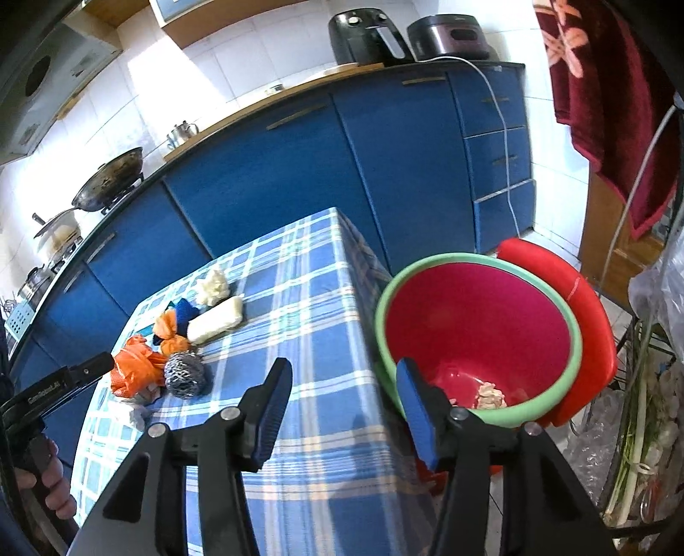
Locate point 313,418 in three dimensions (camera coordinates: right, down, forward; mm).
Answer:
(-22, 93, 184)

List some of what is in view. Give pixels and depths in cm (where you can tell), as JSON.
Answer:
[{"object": "steel scourer", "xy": [184, 374], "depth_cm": 22.1}, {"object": "red stool", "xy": [586, 308]}]

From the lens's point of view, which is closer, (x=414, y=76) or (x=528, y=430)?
(x=528, y=430)

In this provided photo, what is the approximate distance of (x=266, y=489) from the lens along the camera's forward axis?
149 mm

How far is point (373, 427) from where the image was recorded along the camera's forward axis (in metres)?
0.165

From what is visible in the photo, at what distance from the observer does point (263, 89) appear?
2.621 ft

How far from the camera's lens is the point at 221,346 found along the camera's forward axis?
286mm

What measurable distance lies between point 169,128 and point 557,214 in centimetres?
170.3

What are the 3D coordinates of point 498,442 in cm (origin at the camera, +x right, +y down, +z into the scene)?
(5.0, 4.7, 6.4)

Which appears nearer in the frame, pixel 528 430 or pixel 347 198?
pixel 528 430

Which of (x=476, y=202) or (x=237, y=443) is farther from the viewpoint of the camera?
(x=476, y=202)

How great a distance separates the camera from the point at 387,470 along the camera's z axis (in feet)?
0.462

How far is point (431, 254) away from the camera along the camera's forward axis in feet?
2.957

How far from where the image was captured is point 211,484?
47 mm

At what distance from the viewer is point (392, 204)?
0.740m

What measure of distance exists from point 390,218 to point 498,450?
769 mm

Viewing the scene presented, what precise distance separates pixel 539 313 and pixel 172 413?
18.88 inches

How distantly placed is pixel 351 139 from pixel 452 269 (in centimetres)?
46.3
